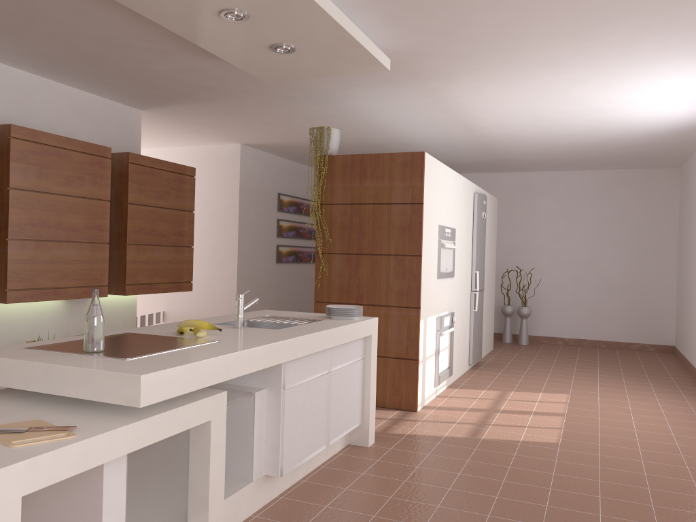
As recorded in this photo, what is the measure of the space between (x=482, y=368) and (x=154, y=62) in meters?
4.46

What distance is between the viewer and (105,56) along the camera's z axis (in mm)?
4118

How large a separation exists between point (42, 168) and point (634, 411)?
486 centimetres

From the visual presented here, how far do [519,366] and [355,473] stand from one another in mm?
3945

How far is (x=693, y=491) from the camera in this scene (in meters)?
3.15

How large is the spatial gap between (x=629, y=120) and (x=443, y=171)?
1.87m

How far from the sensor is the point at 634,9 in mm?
3113

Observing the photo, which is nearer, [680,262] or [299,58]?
[299,58]

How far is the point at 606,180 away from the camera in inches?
333

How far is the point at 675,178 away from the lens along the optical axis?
8.13m

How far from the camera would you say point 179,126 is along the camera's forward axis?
632cm

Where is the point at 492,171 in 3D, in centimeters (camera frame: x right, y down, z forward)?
(214, -132, 893)

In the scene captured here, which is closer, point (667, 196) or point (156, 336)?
point (156, 336)

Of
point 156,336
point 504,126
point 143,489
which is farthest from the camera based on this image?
point 504,126

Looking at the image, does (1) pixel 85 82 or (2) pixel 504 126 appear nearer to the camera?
(1) pixel 85 82

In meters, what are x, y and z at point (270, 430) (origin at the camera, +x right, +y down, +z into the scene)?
(-0.36, 0.79, 2.81)

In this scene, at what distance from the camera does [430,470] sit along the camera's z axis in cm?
337

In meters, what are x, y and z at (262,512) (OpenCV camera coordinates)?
(-0.39, 1.15, 2.75)

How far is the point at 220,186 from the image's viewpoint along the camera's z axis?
7353mm

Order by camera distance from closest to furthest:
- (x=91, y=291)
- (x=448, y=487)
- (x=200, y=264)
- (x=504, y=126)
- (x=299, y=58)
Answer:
(x=448, y=487) < (x=299, y=58) < (x=91, y=291) < (x=504, y=126) < (x=200, y=264)

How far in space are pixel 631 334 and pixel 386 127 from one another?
480cm

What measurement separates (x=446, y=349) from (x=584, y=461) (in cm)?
198

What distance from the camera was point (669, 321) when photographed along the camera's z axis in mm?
8152
